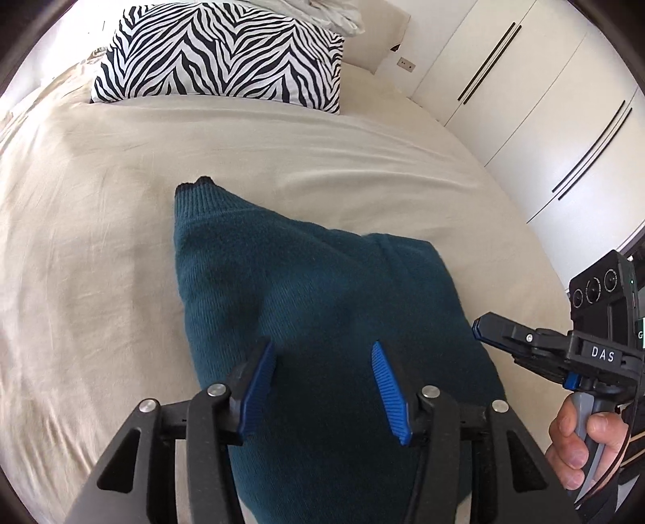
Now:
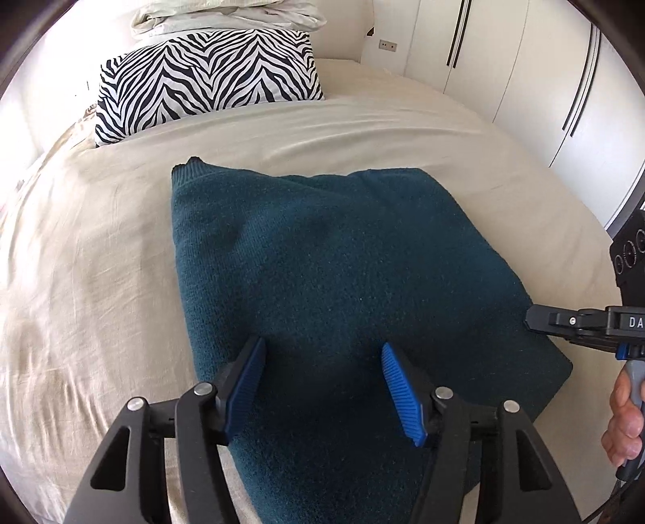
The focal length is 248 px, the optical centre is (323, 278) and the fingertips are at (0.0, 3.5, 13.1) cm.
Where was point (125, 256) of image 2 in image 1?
[113, 282]
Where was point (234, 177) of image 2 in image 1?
[254, 226]
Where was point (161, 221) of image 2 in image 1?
[157, 245]
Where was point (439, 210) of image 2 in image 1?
[441, 297]
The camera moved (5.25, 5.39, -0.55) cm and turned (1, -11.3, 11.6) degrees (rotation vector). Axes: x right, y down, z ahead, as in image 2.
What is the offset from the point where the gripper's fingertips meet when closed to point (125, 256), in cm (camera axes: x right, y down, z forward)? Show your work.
Match in image 1: (113, 282)
Lens distortion: too large to triangulate
Estimated depth ≈ 16.9 cm
Right of the camera ≈ -17.8 cm
Down from the camera ≈ -2.0 cm
From the fingertips = (right, down, depth) − fingertips = (-17.8, -2.0, 16.9) − (0.0, 3.5, 13.1) = (-17.8, -5.5, 3.8) cm
Is that point where the fingertips would close? no
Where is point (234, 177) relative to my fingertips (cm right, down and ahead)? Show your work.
Match in image 1: (254, 226)
Lens distortion: too large to triangulate
Estimated depth ≈ 18.6 cm
Right of the camera ≈ -7.5 cm
Down from the camera ≈ -8.5 cm
From the fingertips = (right, down, depth) − fingertips = (-7.5, -8.5, 18.6) − (0.0, 3.5, 13.1) = (-7.5, -12.0, 5.5) cm
Is that point where the fingertips would close? no
